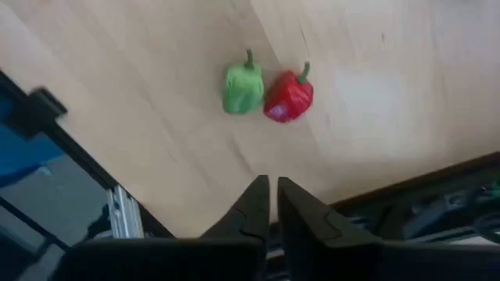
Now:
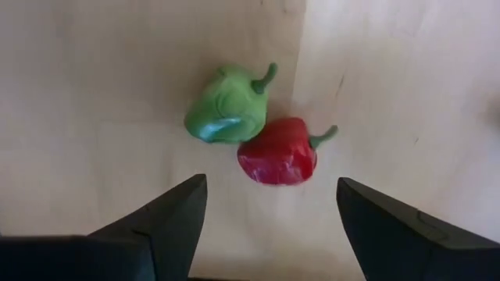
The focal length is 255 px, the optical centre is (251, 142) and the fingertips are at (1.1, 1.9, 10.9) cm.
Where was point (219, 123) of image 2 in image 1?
[238, 99]
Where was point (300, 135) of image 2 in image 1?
[289, 79]
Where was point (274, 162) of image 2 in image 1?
[285, 104]
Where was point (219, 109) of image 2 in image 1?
[234, 92]
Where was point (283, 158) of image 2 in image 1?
[288, 99]
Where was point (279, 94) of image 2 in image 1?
[268, 63]
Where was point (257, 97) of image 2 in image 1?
[251, 73]
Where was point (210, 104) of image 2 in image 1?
[228, 91]
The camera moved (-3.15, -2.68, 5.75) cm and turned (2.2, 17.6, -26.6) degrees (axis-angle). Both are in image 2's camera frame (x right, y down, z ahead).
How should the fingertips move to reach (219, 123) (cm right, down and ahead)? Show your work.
Same point in image 1: (238, 99)
Lens distortion: small
Corrected for the turn = (238, 99) rotated by (-2.2, -17.6, 26.6) degrees = (179, 87)
Shift in x = 179 − 219 = -40 px
Pixels from centre = 179 − 251 = -72 px
Depth = (focal length × move right − pixels from centre × move ahead) / shift = (255 × (-3.15) − (-72) × 5.75) / (-40) = (-803.25 − (-414)) / (-40) = -389.25 / (-40) = 9.7 cm
Right of the camera = (x − centre x) × depth / focal length = (219 − 251) × 9.7 / 255 = -1.2 cm
Down from the camera = (y − centre y) × depth / focal length = (123 − 142) × 9.7 / 255 = -0.7 cm
From the fingertips = (right, down, depth) − fingertips = (-1.2, -0.7, 9.7) − (1.1, 1.9, 10.9) = (-2.3, -2.6, -1.2) cm
If I closed now, would that point be between the fingertips? no
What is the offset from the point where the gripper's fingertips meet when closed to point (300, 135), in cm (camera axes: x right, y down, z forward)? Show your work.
Same point in image 1: (289, 79)
Lens distortion: small
Corrected for the turn = (289, 79) rotated by (-2.2, -17.6, 26.6) degrees = (234, 95)
Shift in x = 234 − 300 = -66 px
Pixels from centre = 234 − 251 = -17 px
Depth = (focal length × move right − pixels from centre × move ahead) / shift = (255 × (-3.15) − (-17) × 5.75) / (-66) = (-803.25 − (-97.75)) / (-66) = -705.5 / (-66) = 10.7 cm
Right of the camera = (x − centre x) × depth / focal length = (300 − 251) × 10.7 / 255 = 2.1 cm
Down from the camera = (y − centre y) × depth / focal length = (135 − 142) × 10.7 / 255 = -0.3 cm
From the fingertips = (right, down, depth) − fingertips = (2.1, -0.3, 10.7) − (1.1, 1.9, 10.9) = (1.0, -2.2, -0.2) cm
If I closed now, would that point be between the fingertips? no
